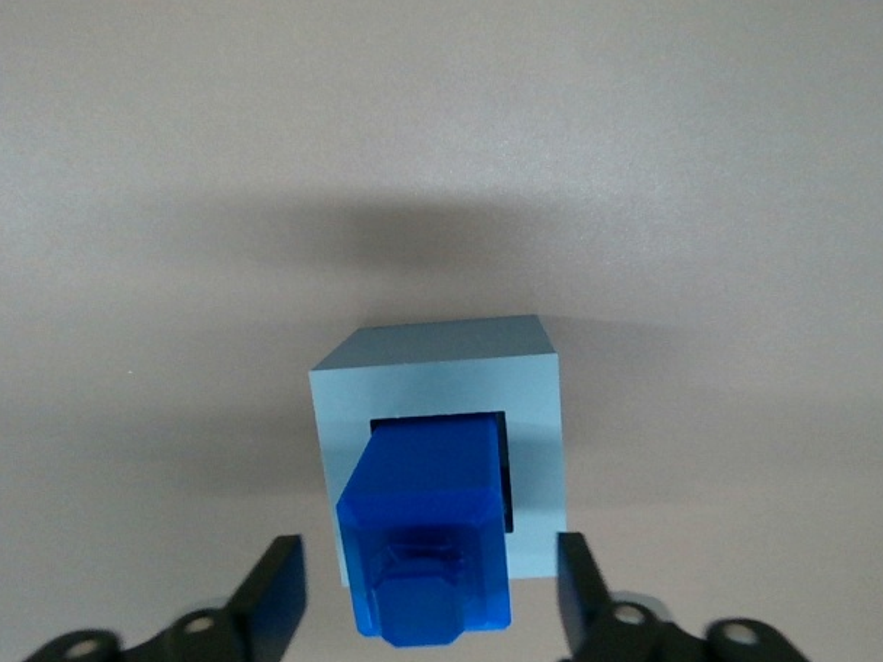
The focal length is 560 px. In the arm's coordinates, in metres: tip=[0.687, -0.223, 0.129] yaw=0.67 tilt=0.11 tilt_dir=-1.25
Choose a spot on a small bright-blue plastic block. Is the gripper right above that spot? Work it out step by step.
Small bright-blue plastic block: at (420, 507)
Going straight down, the gripper lands at: (434, 540)
Offset right in the image ≈ -0.004 m
Offset up in the image ≈ 0.011 m
Image right, in the arm's axes = (cos(yaw), sin(yaw)) = (cos(0.67), sin(0.67)) = (0.784, 0.621)
Image up, in the arm's axes = (-sin(yaw), cos(yaw)) = (-0.621, 0.784)
Move = offset right * image right + offset up * image up = -0.004 * (0.784, 0.621) + 0.011 * (-0.621, 0.784) = (-0.010, 0.006) m
Goal = tip + move = (0.687, -0.223) + (-0.010, 0.006) = (0.677, -0.217) m
Length of the move = sqrt((-0.010)^2 + 0.006^2) = 0.012 m
Lined up (within 0.02 m)? 0.012 < 0.02, so yes
